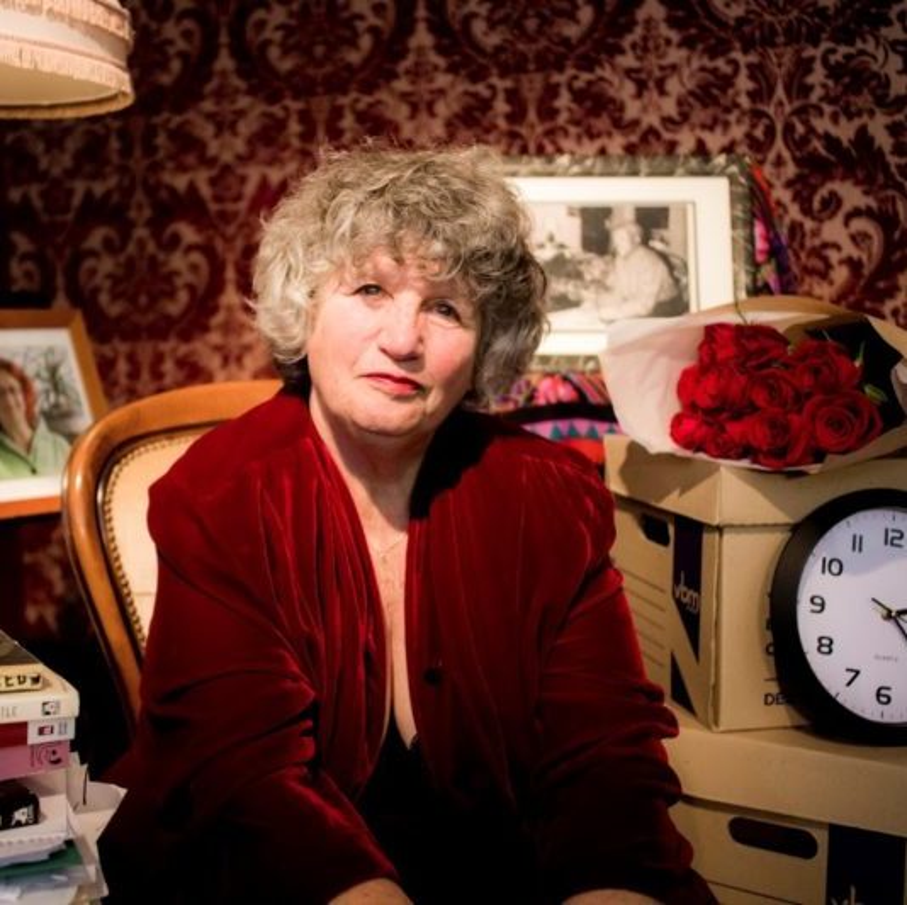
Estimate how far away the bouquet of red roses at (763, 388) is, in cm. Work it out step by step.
Edges: (676, 393), (883, 393)
Actual size ≈ 31.8 cm
Size in the image = 883 − 676 = 207 px
Focal length ≈ 1050 px
Distance = focal length × actual size / size in the image = 1050 × 31.8 / 207 = 161.3 cm
